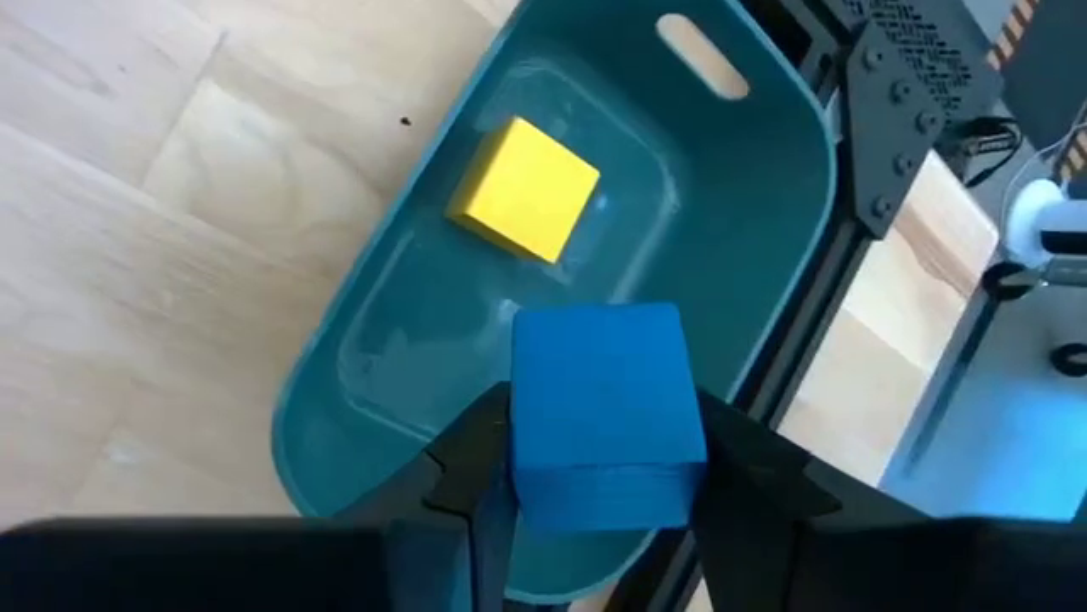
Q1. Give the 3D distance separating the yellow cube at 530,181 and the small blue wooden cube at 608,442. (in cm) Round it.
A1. Somewhere around 9 cm.

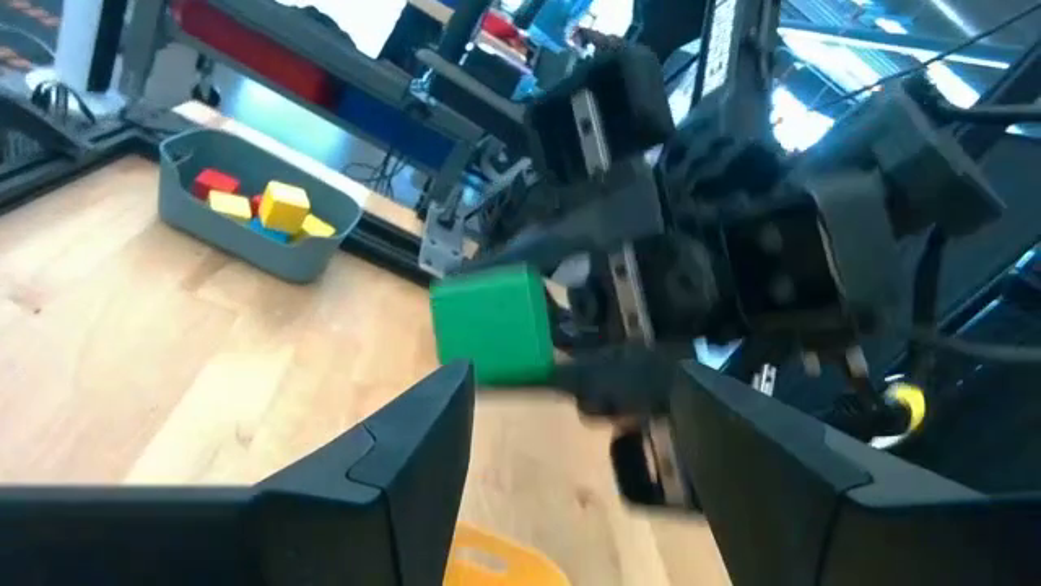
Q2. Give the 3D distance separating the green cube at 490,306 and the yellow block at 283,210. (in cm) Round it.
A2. Somewhere around 35 cm.

